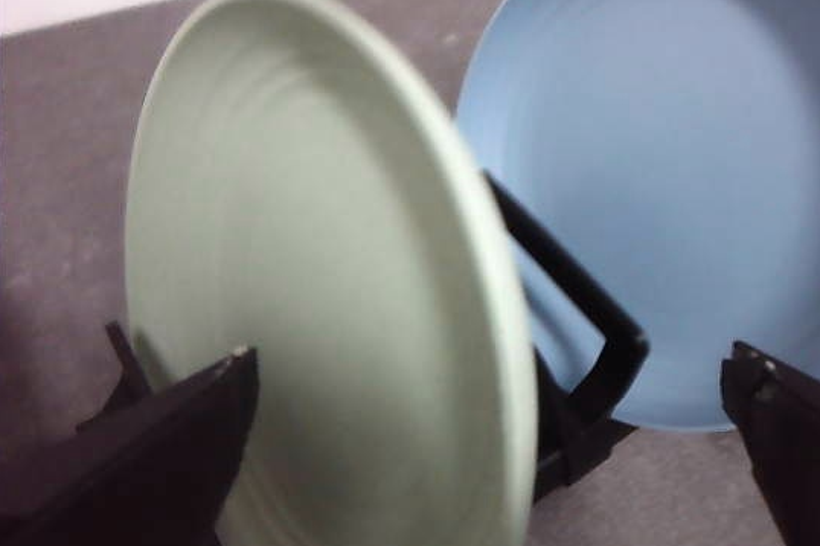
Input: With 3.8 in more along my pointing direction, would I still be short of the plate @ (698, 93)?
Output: yes
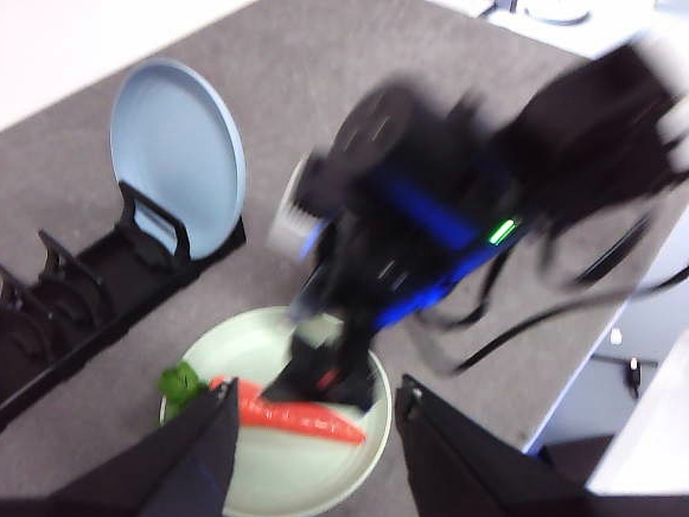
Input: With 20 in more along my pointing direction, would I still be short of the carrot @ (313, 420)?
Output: no
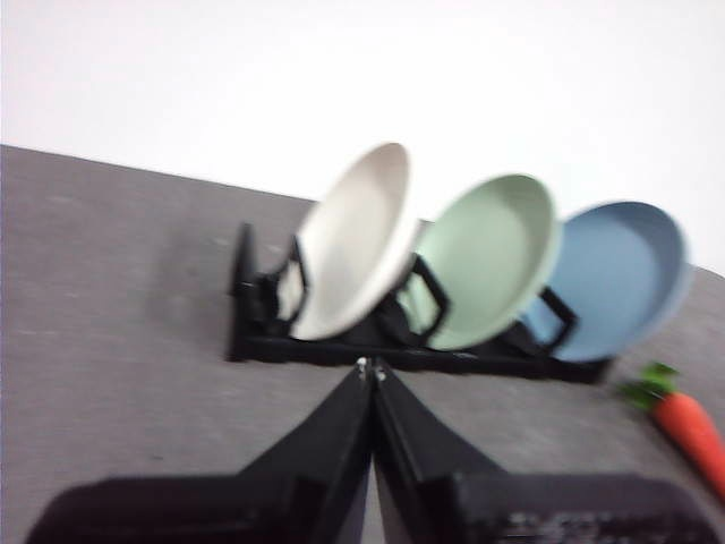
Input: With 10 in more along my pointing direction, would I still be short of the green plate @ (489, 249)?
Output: yes
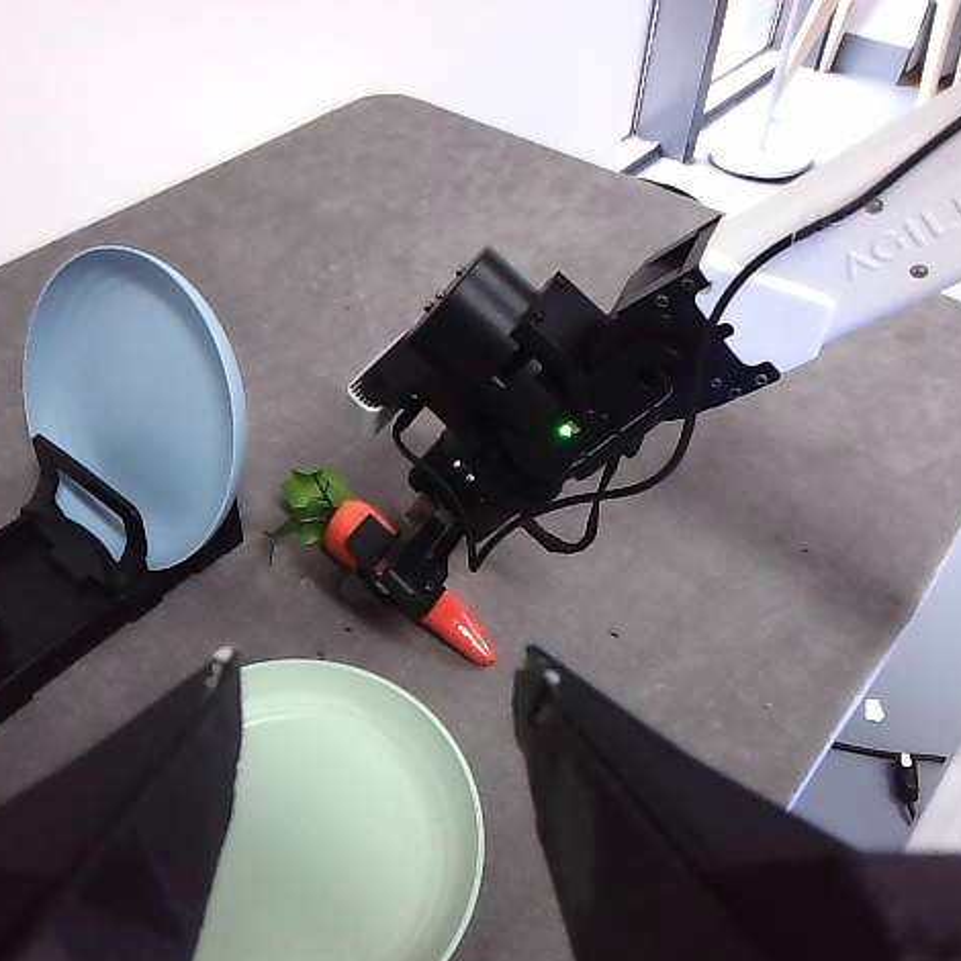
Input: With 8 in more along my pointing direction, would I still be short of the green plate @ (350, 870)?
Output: yes
